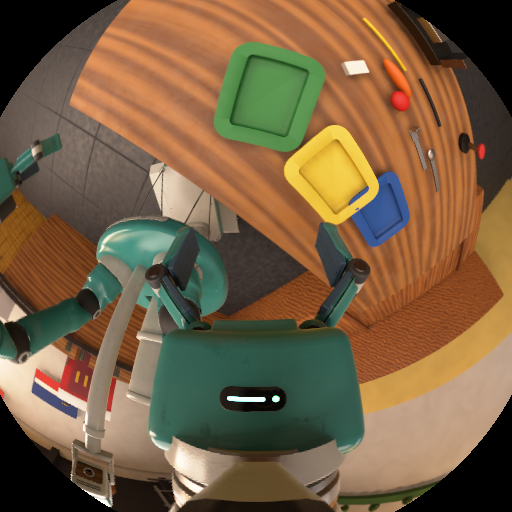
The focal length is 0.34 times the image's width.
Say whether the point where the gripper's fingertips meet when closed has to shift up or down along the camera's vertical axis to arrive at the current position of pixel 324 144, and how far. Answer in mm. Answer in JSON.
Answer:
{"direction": "up", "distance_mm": 201}

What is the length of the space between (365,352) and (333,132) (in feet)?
6.825

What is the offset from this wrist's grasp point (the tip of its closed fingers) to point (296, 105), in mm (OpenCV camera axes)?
(74, -261, 98)

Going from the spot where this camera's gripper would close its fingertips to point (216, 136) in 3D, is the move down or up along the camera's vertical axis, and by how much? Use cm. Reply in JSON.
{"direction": "up", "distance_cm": 22.0}

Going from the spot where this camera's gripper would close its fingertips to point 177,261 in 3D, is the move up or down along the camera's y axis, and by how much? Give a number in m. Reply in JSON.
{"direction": "down", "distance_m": 0.019}

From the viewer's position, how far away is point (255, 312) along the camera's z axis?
1907 mm

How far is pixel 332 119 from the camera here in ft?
0.825

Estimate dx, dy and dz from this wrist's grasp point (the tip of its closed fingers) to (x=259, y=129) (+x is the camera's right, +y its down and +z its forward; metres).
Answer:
(0.006, -0.222, 0.136)

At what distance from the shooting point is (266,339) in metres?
0.053

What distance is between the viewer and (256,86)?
21.2 centimetres

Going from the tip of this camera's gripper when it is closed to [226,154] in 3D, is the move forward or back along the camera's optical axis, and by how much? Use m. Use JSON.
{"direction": "forward", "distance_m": 0.178}

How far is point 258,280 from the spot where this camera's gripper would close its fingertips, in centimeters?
161.9

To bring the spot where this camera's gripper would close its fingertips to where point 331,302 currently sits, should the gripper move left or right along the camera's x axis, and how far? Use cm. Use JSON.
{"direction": "right", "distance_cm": 3.5}

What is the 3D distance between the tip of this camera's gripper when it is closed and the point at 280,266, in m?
1.479

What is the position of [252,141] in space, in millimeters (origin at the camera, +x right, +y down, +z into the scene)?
(-7, -213, 279)

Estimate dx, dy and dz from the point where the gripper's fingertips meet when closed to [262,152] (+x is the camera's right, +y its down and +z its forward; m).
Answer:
(0.013, -0.193, 0.176)

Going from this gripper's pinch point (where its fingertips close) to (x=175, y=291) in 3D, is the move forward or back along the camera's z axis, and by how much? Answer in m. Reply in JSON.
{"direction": "back", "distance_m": 0.051}

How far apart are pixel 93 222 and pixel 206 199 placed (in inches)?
54.01

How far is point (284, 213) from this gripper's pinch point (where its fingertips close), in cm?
29.8

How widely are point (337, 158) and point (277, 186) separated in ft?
0.489
